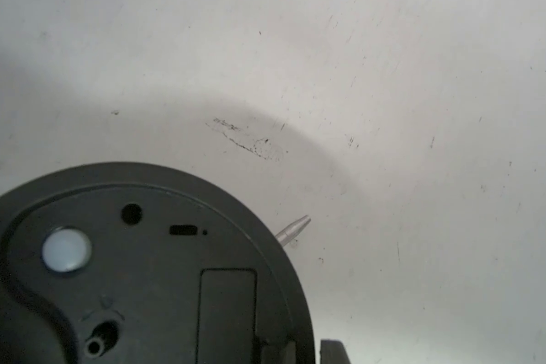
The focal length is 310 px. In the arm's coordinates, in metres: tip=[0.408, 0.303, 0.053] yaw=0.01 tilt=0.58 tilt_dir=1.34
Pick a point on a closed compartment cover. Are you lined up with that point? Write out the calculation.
Closed compartment cover: pixel (228, 343)
Going straight down, the gripper lands at: (264, 302)
Error right in the picture ≈ -0.016 m
Error up in the picture ≈ 0.000 m
Picture right, in the arm's axes = (cos(yaw), sin(yaw)) = (cos(0.01), sin(0.01)) = (1.000, 0.010)
Picture up, in the arm's axes = (-sin(yaw), cos(yaw)) = (-0.010, 1.000)
Move = error right × picture right + error up × picture up = -0.016 × (1.000, 0.010) + 0.000 × (-0.010, 1.000) = (-0.016, 0.000) m
Goal = tip + move = (0.408, 0.303) + (-0.016, 0.000) = (0.392, 0.303) m
Length of the move = √((-0.016)² + 0.000²) = 0.016 m
Lined up (within 0.02 m)? 0.016 < 0.02, so yes
